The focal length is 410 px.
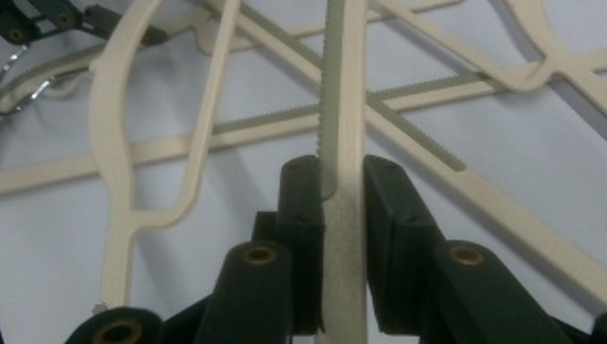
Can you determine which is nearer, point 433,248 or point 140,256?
point 433,248

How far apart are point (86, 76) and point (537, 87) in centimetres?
23.9

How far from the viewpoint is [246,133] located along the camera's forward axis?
0.205m

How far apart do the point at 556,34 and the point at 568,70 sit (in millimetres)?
22

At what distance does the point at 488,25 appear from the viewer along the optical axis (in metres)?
0.213

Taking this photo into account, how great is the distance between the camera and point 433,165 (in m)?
0.192

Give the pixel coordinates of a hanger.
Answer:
(341, 67)

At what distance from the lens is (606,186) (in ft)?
0.595

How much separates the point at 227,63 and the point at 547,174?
0.167 meters

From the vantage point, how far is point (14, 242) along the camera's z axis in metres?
0.201

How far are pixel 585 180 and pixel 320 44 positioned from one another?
0.142 meters

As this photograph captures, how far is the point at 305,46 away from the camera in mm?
220

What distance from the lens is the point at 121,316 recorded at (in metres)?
0.061

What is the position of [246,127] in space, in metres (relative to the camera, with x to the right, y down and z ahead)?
(-0.029, -0.022, 0.206)

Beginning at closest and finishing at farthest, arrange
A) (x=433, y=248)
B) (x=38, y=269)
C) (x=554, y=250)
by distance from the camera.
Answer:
(x=433, y=248), (x=554, y=250), (x=38, y=269)

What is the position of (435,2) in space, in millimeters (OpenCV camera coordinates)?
(71, -91, 219)

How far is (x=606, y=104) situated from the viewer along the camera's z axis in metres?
0.193

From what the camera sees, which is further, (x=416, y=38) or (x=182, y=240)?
(x=416, y=38)
